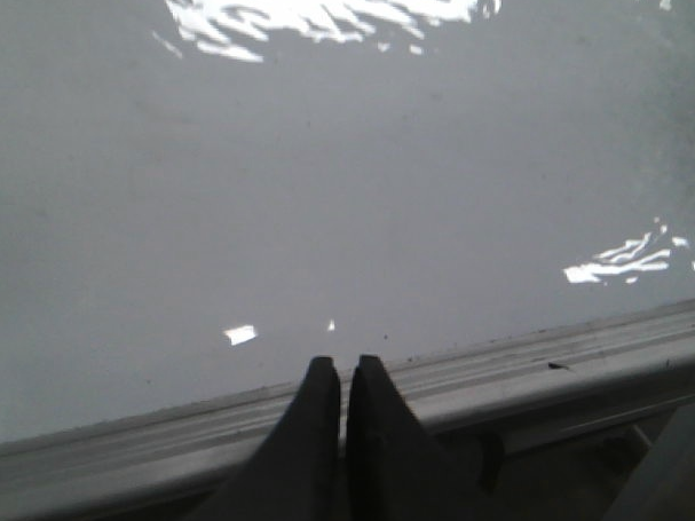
distance from camera to pixel 546,132 - 0.186 metres.
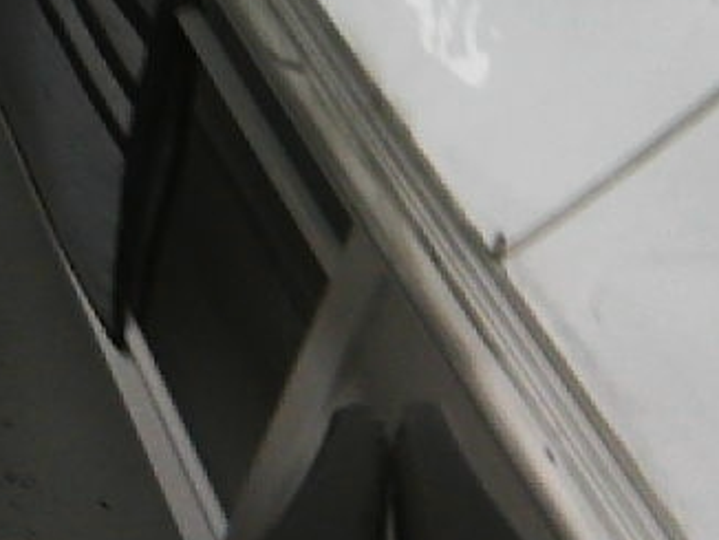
distance from camera to pixel 609,448 - 0.210 metres.
